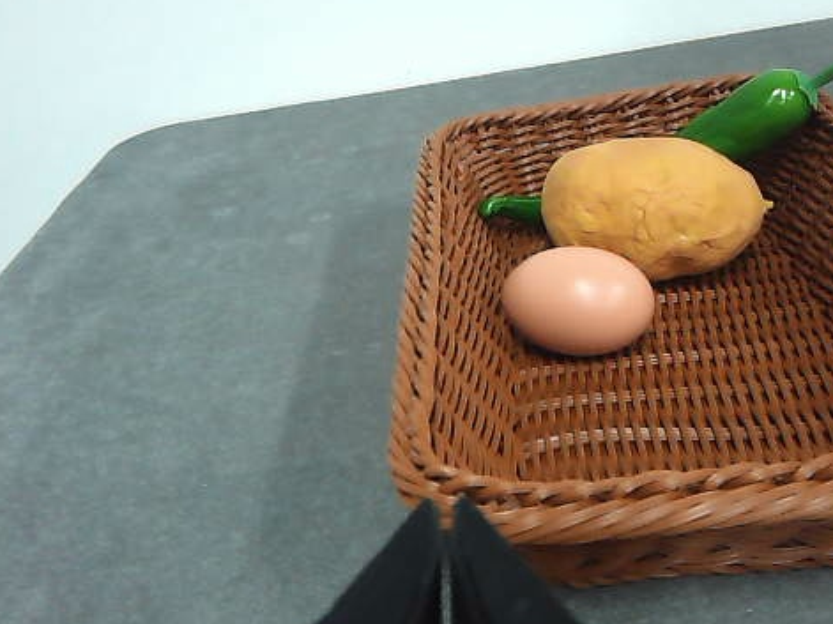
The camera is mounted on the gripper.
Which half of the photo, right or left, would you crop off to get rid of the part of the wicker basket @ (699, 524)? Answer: right
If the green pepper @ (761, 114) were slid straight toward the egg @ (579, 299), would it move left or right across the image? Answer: left
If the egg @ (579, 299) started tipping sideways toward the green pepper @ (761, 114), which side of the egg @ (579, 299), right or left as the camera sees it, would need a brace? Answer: right
